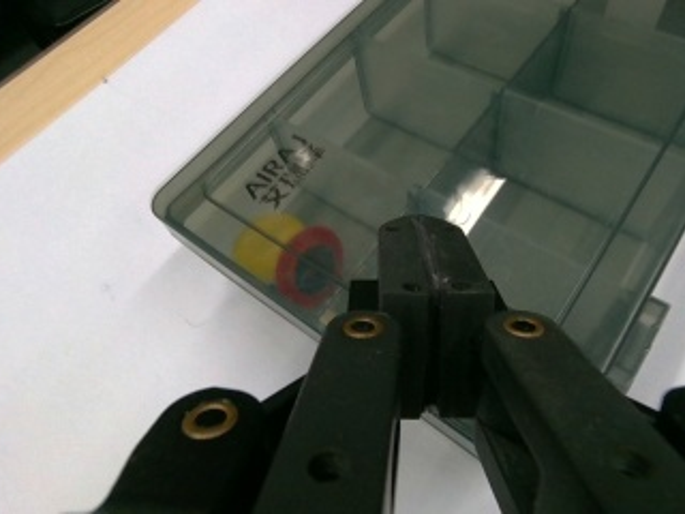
<question>camera to the surface at x=50, y=112 distance pls
Give it in cm. A rough figure will do. Leave out the unit.</question>
<answer>30</answer>
<question>Determine whether the surface at x=157, y=223 is located at a distance greater than 30 centimetres from the camera. Reply YES or NO.</question>
<answer>NO</answer>
<question>Would you say the surface at x=52, y=144 lies more than 40 centimetres from where the camera is? Reply YES or NO.</question>
<answer>NO</answer>
